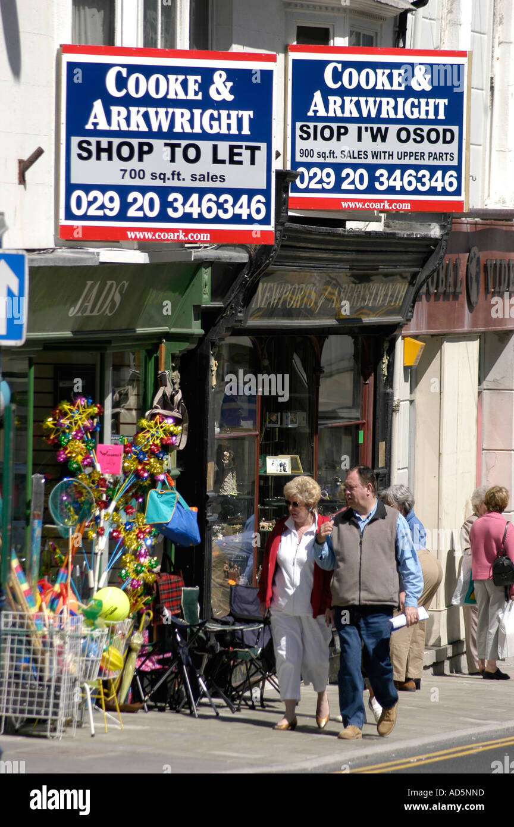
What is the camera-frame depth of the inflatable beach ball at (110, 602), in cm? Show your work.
Opposite edges: (94, 597), (128, 597)
Real size across the line of sight ~ 24.4 cm
Size in pixels = 128 - 94 = 34 px
Focal length ~ 2590 px
Distance = focal length * real size / size in pixels = 2590 * 24.4 / 34 = 1858.7 cm
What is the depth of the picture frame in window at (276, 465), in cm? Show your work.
Opposite edges: (265, 465), (291, 465)
Real size across the line of sight ~ 25.4 cm
Size in pixels = 291 - 265 = 26 px
Distance = focal length * real size / size in pixels = 2590 * 25.4 / 26 = 2530.2 cm
